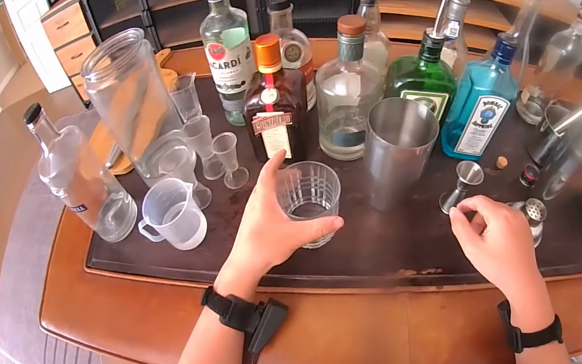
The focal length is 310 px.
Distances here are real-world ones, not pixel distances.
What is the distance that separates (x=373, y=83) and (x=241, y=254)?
0.919 feet

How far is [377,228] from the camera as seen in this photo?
458 millimetres

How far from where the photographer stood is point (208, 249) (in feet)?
1.50

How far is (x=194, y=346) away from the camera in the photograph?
310 mm

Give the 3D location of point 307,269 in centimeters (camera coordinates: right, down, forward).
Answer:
(2.2, 13.0, 45.7)

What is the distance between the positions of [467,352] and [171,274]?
433mm

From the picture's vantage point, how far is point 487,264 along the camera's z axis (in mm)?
273

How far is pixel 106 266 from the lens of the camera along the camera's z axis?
0.46m

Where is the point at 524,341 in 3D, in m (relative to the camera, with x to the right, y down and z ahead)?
(0.241, 0.173, 0.234)

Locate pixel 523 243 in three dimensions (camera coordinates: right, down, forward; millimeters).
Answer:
(234, 60, 250)

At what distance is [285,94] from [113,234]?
37.5cm

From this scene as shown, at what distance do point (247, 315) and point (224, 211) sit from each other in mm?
193

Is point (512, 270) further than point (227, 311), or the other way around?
point (227, 311)

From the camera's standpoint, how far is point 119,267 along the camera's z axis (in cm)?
45.8

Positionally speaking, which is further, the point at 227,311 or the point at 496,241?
the point at 227,311

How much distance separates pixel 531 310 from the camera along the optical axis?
23.1 centimetres

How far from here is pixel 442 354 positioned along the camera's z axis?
1.032 feet

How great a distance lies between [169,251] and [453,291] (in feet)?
1.40

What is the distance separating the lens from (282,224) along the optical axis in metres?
0.34

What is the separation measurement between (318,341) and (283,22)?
0.46 metres
